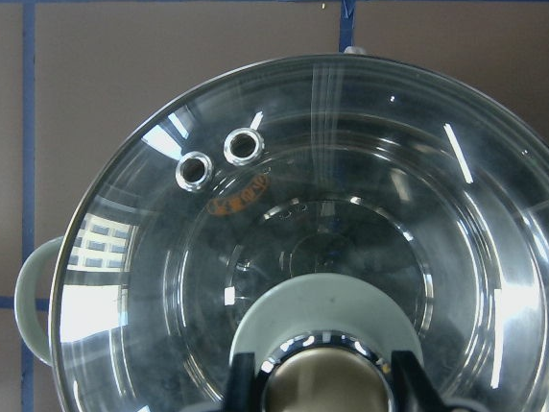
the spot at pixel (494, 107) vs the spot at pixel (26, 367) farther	The spot at pixel (26, 367)
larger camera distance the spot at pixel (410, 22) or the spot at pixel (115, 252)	The spot at pixel (410, 22)
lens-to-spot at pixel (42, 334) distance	226 mm
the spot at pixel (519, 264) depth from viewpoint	197 mm
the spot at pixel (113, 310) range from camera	210 mm
